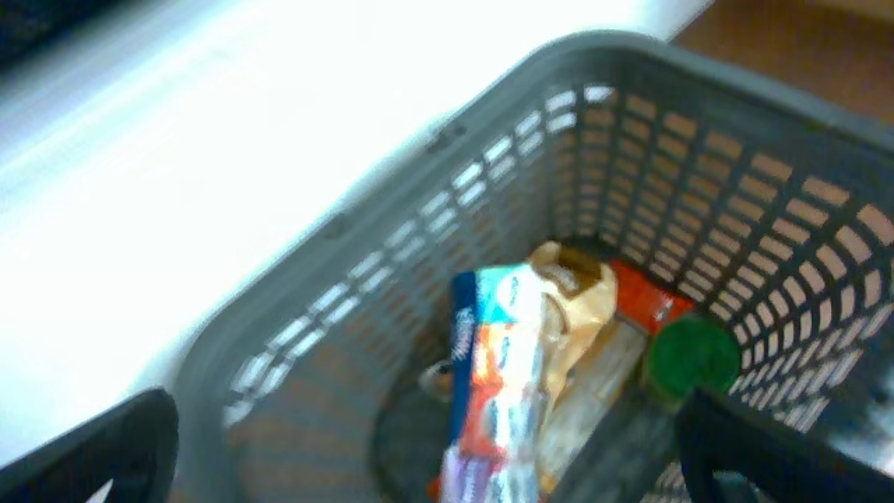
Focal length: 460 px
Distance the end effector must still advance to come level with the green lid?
0.247 metres along the approach axis.

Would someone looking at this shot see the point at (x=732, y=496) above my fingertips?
No.

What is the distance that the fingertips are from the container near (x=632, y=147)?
The container is 0.368 metres away.

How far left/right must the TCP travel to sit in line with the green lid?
It comes to 0.216 metres right.

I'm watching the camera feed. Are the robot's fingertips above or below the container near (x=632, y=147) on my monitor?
In the picture, the robot's fingertips are below the container near (x=632, y=147).

